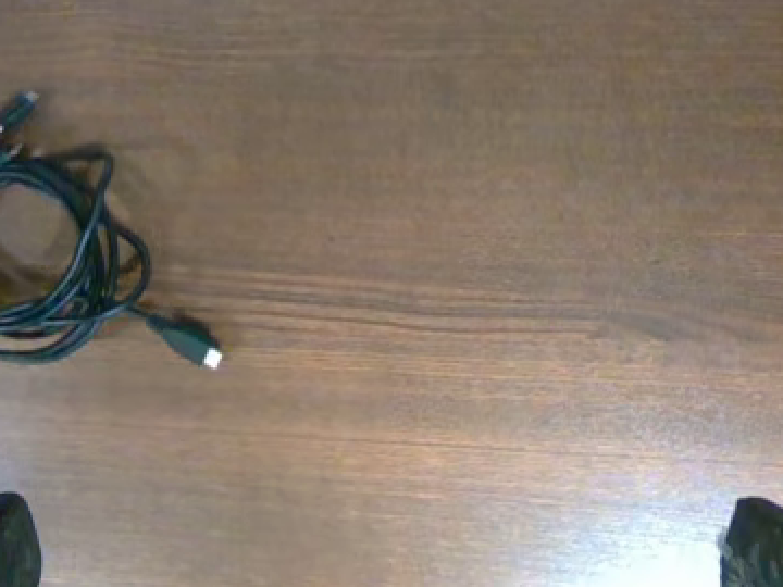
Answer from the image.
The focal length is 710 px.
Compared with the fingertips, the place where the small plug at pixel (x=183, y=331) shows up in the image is higher.
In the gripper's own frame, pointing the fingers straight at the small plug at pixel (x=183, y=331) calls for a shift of 13 cm left and 15 cm down.
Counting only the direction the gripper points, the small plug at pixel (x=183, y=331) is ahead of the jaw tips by 32 cm.
